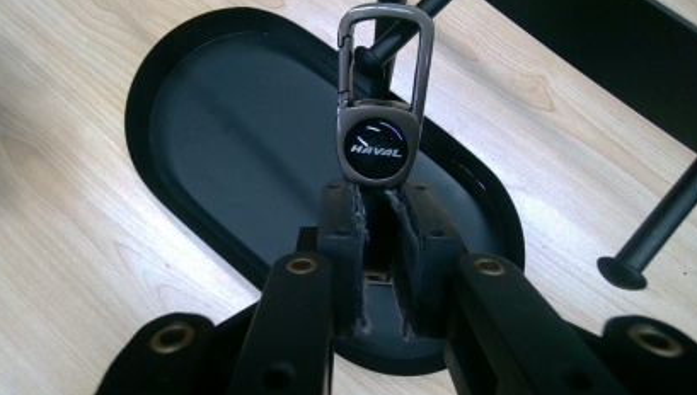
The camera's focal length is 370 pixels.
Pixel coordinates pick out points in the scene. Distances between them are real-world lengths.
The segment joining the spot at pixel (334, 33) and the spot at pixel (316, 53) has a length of 2.5 cm.
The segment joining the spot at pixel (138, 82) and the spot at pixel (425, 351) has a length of 27.6 cm.
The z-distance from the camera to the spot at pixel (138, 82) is 26.2 cm.
